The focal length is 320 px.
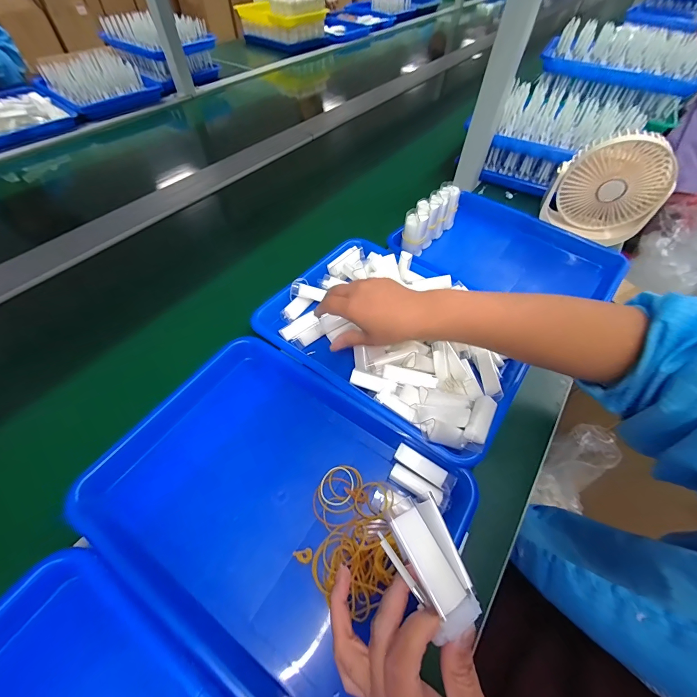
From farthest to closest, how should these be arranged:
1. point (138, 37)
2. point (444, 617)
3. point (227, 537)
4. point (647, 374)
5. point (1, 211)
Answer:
1. point (1, 211)
2. point (138, 37)
3. point (227, 537)
4. point (647, 374)
5. point (444, 617)

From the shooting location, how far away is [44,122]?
0.78 metres

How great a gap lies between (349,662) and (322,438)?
0.654 ft

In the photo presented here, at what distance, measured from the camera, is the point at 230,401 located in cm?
39.0

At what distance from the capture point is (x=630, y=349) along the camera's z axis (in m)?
0.27

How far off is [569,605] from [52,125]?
50.65 inches

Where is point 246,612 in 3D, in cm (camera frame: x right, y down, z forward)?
(-8.9, 22.9, 27.8)

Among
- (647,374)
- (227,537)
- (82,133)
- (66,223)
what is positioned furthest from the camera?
(66,223)

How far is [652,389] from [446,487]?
0.641 ft

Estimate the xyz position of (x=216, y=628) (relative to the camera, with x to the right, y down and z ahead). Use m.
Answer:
(-0.108, 0.229, 0.261)

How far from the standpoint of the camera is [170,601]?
26.3 cm

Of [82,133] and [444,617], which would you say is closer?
[444,617]

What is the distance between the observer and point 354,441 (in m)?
0.36

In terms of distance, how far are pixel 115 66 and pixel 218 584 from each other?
4.311 ft

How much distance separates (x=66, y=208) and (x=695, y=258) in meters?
2.52

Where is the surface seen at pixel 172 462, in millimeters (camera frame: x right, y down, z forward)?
(-192, 123, 347)

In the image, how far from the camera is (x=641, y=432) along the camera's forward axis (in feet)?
0.81

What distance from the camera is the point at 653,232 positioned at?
1.34 meters

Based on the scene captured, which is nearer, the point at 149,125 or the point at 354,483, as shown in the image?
the point at 354,483

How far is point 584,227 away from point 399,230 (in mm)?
340

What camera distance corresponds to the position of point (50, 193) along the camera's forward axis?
122.5 centimetres

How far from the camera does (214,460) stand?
1.192 ft

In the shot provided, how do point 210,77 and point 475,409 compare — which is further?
point 210,77
